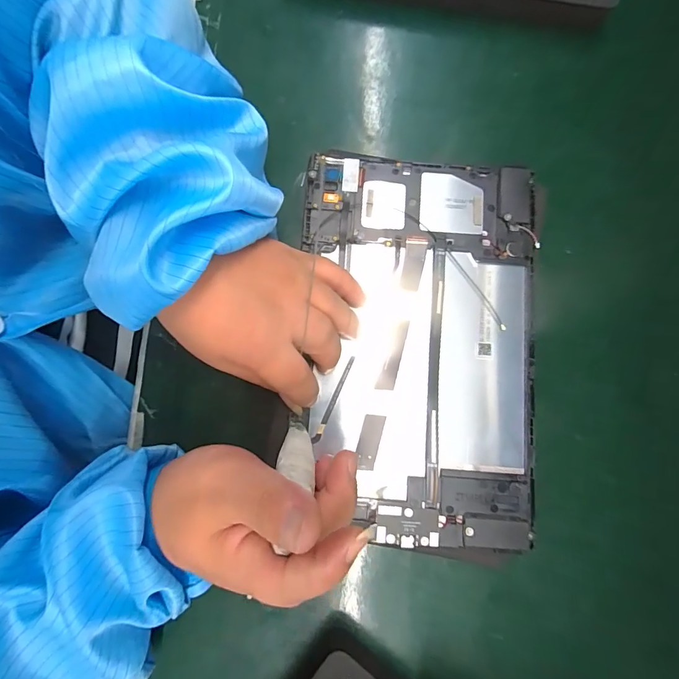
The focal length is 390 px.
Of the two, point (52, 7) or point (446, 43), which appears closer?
point (52, 7)

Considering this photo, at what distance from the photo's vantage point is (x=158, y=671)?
0.792 ft

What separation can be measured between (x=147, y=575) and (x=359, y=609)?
144 millimetres

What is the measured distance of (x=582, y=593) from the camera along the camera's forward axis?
9.66 inches

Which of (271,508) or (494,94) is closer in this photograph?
(271,508)

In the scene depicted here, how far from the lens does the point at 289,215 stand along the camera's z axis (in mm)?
276

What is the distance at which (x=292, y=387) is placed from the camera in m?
0.20

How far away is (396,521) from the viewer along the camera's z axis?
0.23 m

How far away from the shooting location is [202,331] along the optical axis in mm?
188

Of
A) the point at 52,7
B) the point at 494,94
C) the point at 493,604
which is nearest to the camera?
the point at 52,7

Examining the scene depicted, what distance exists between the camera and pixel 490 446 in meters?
0.24

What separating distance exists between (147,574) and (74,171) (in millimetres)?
179

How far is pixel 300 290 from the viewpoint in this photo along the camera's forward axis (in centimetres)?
20.1

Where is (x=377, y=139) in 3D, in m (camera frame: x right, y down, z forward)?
(0.029, -0.151, 0.292)

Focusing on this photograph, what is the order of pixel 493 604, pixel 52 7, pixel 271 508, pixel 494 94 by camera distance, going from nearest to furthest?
1. pixel 271 508
2. pixel 52 7
3. pixel 493 604
4. pixel 494 94

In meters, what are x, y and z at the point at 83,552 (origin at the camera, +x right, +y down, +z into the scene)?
(-0.112, 0.094, 0.169)

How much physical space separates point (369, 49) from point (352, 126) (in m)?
0.06

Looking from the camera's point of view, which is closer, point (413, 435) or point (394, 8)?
point (413, 435)

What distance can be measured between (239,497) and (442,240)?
0.19 meters

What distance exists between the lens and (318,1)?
0.987 feet

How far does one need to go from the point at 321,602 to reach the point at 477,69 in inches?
15.47

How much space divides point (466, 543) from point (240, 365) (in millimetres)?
165

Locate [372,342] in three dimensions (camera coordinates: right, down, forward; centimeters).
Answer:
(2.1, 0.2, 24.3)
